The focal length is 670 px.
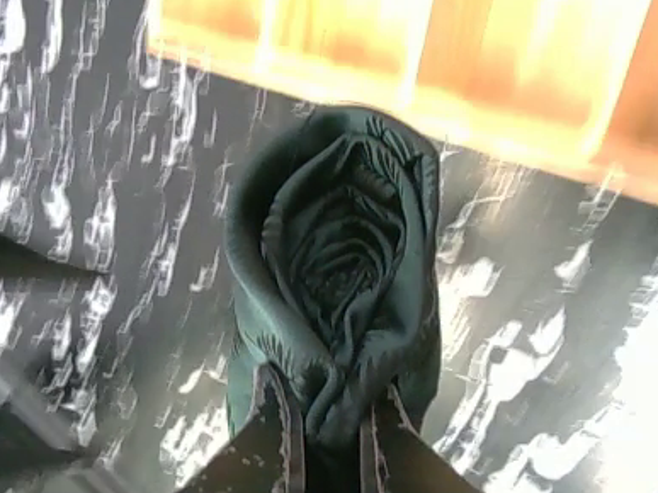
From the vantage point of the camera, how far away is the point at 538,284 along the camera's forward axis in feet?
0.973

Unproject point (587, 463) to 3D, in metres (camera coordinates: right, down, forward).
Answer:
(0.117, 0.098, 0.292)

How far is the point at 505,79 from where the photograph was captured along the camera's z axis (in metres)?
0.299

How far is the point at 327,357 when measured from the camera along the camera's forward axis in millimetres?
121

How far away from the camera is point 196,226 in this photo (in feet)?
1.389

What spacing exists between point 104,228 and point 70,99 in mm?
94

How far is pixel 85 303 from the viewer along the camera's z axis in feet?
1.671

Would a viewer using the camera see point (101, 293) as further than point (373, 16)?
Yes

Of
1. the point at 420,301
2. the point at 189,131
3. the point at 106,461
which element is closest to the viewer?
the point at 420,301

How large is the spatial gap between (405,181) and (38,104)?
446mm

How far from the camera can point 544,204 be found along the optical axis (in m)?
0.290

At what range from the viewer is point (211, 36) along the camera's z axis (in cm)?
35.3

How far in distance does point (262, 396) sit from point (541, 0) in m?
0.230

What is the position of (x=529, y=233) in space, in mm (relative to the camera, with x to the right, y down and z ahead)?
(89, -5, 296)

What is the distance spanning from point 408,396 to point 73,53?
1.389ft

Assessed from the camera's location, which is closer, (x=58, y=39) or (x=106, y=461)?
(x=58, y=39)

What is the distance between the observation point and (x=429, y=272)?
0.131m

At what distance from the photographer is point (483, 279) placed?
1.023 ft

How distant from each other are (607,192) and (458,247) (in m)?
0.073

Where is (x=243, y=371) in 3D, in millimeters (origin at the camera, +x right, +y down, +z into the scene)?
(-18, 26, 139)

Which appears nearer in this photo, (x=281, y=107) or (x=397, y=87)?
(x=397, y=87)

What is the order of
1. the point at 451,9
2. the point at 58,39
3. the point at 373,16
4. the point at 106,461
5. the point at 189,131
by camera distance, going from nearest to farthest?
the point at 451,9 < the point at 373,16 < the point at 189,131 < the point at 58,39 < the point at 106,461

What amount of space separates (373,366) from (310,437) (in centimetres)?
1.7
